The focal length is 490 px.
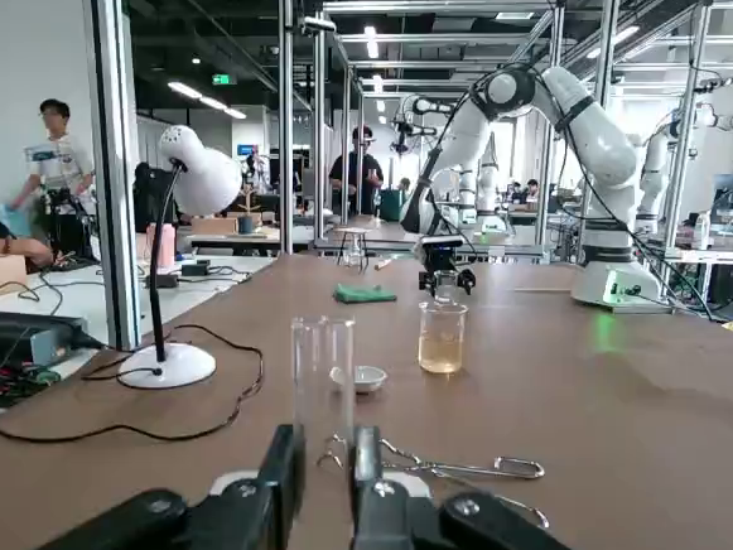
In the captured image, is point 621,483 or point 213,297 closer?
point 621,483

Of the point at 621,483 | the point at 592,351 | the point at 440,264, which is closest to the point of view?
the point at 621,483

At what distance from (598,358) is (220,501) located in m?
0.848

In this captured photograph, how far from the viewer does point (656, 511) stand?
0.432 meters

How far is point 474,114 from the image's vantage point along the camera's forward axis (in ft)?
4.326

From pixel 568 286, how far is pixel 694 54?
1.830 m

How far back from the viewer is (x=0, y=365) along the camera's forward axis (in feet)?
2.208

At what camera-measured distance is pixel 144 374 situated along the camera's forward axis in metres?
0.683

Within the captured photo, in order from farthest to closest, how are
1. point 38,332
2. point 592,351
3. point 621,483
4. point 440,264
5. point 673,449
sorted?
point 440,264 > point 592,351 > point 38,332 > point 673,449 > point 621,483

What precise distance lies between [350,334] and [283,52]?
206.1 centimetres

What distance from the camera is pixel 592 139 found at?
1.152 m

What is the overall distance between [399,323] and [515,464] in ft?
1.782

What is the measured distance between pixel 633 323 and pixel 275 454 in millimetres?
1121

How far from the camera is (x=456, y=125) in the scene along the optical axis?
1.344 meters

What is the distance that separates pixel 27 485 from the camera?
440 millimetres

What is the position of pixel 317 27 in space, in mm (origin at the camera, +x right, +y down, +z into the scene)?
(-178, -894, 1784)

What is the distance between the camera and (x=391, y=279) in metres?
1.519

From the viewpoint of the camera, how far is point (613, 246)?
3.957 ft

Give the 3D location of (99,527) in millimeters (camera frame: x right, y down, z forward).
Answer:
(-53, 50, 92)

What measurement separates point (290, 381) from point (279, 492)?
60.3 cm

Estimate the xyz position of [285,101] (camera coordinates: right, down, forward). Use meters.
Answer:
(-0.331, -0.709, 2.018)

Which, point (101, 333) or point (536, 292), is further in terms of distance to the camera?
point (536, 292)
